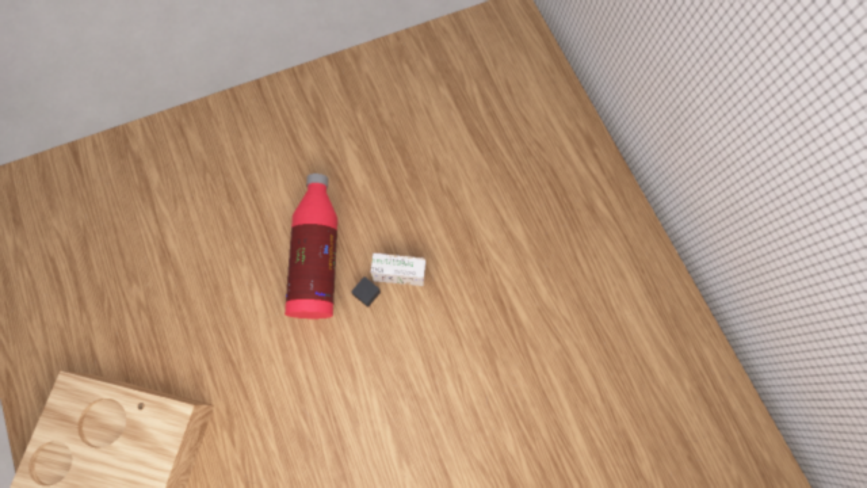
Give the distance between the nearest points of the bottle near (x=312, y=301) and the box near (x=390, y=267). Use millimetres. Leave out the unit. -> 50
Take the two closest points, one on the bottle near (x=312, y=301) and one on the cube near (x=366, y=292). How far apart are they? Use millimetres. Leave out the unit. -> 22
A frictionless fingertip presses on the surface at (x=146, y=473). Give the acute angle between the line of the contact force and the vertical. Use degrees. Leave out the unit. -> 0
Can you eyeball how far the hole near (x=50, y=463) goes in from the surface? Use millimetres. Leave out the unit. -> 10
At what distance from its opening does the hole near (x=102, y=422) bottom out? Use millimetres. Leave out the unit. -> 10
